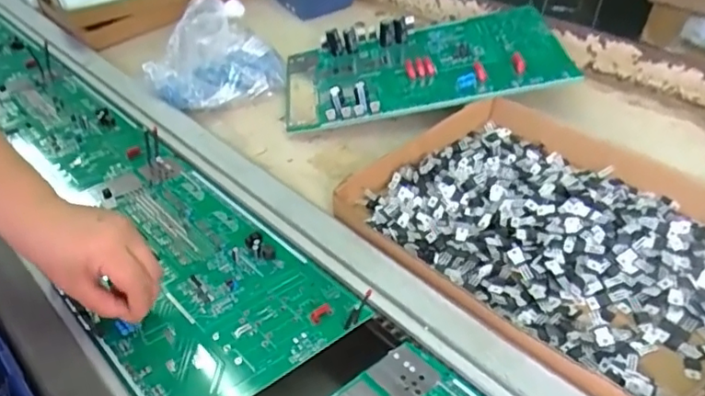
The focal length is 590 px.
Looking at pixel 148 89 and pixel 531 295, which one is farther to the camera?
pixel 148 89

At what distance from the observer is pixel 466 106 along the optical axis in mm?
651

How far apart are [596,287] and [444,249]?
118 mm

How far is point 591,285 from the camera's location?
1.581 feet

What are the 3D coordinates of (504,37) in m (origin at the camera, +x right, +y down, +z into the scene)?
(0.175, -0.188, 0.745)

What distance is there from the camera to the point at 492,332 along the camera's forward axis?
45.0 cm

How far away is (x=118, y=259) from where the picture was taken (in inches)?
15.49

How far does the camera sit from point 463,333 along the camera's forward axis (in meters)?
0.447

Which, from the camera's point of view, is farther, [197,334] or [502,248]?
[502,248]

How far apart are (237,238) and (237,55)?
12.80 inches

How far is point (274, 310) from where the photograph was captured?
0.461m

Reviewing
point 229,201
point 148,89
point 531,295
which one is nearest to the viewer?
point 531,295

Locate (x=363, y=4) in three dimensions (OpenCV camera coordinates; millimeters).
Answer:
(12, -314, 996)

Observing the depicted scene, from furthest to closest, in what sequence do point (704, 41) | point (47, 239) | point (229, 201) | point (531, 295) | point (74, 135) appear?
point (704, 41)
point (74, 135)
point (229, 201)
point (531, 295)
point (47, 239)

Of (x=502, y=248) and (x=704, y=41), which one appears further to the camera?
(x=704, y=41)

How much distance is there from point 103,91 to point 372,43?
375 mm

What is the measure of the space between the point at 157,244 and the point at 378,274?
0.679 ft

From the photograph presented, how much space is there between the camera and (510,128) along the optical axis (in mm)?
656

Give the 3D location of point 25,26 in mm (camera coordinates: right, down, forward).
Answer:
(-601, -318, 1033)

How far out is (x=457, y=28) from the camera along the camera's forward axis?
79.2 cm

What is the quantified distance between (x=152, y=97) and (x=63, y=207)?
1.258 feet

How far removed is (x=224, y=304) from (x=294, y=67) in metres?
0.423

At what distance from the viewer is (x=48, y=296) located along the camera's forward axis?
17.99 inches
